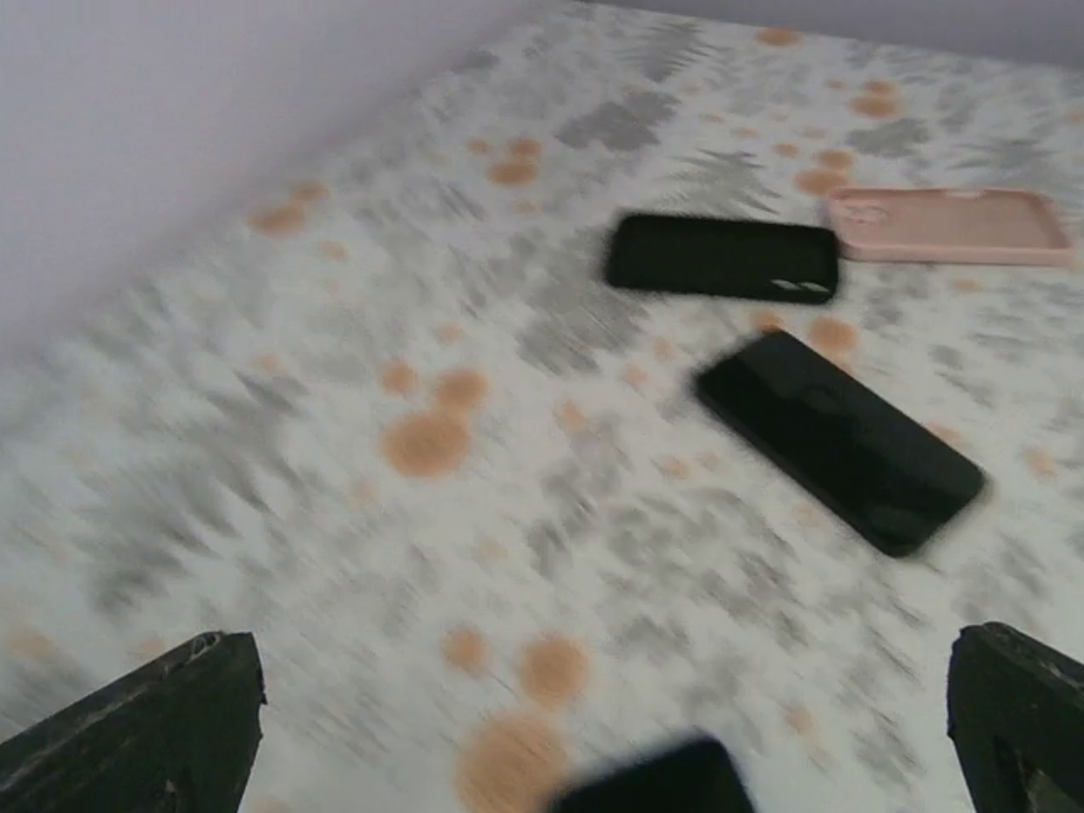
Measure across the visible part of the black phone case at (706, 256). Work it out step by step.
Actual size ~ 15.0 cm
Edges: (608, 248), (837, 267)
Apparent size = sqrt((837 - 608)**2 + (267 - 248)**2) = 230 px
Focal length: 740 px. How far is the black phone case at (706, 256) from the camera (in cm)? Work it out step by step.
Distance from the camera = focal length * actual size / apparent size = 740 * 15.0 / 230 = 48.3 cm
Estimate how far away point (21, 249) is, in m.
0.426
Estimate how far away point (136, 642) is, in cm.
30.9
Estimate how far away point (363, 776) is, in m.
0.270
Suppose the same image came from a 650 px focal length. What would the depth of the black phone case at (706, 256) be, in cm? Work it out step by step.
Distance from the camera = focal length * actual size / apparent size = 650 * 15.0 / 230 = 42.4 cm
